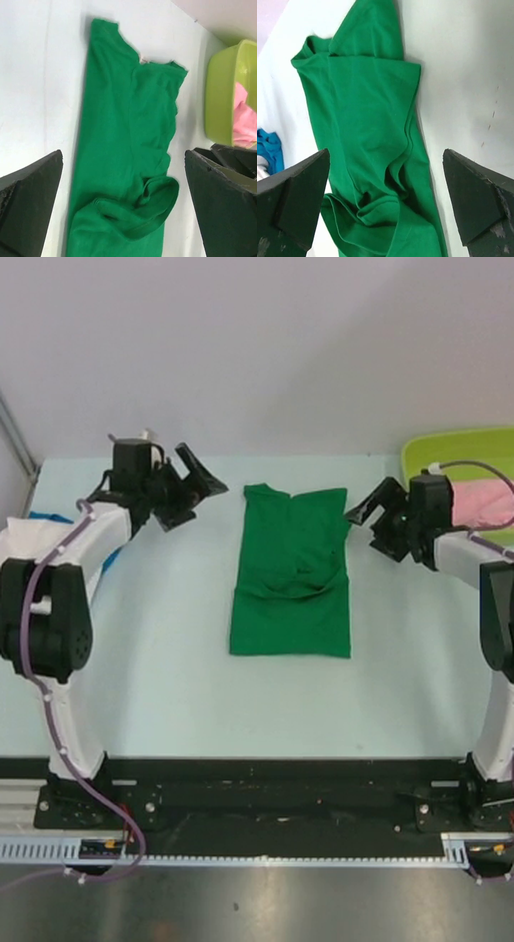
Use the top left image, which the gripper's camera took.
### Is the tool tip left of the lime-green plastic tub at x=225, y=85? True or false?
true

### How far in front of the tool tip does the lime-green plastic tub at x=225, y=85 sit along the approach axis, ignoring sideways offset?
0.295 m

